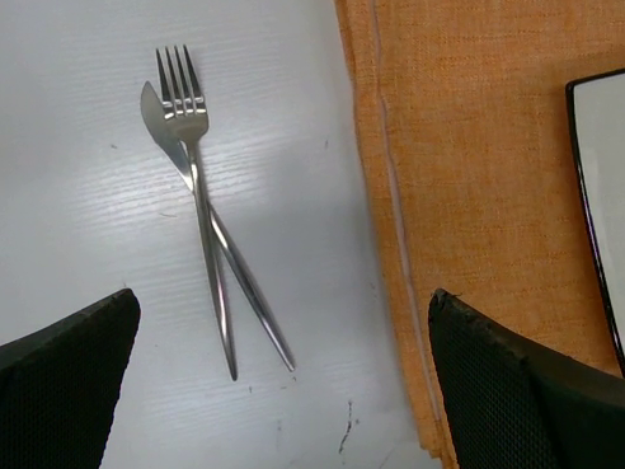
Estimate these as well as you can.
From the lens, the surface at (361, 65) is about 30 cm away.
From the viewpoint of this photo, the surface at (506, 464) is 9 cm away.
The depth of the surface at (71, 66) is 31 cm.
In this image, the depth of the surface at (112, 111) is roughly 32 cm.
Along the camera's viewing axis, the surface at (294, 219) is 34 cm out.
The surface at (5, 116) lies at roughly 32 cm from the camera.
Along the camera's viewing axis, the surface at (478, 141) is 33 cm out.
